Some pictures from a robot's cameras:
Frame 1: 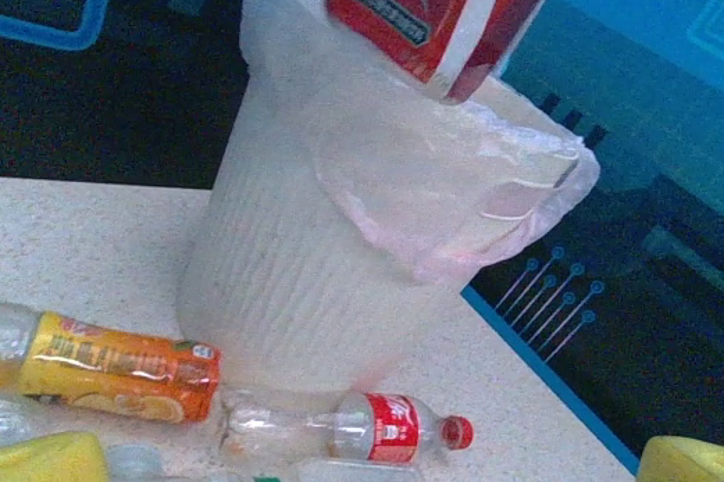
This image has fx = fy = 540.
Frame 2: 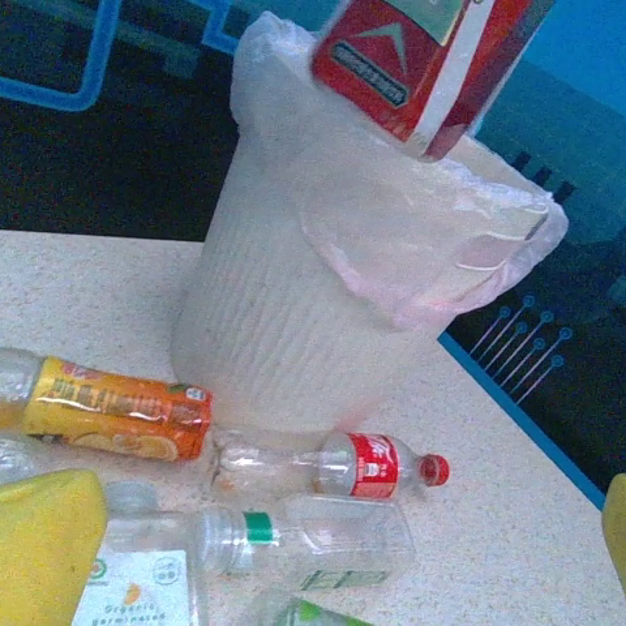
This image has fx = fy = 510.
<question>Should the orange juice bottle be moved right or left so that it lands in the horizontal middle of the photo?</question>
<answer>Right</answer>
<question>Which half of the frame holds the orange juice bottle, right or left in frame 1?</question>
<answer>Left</answer>
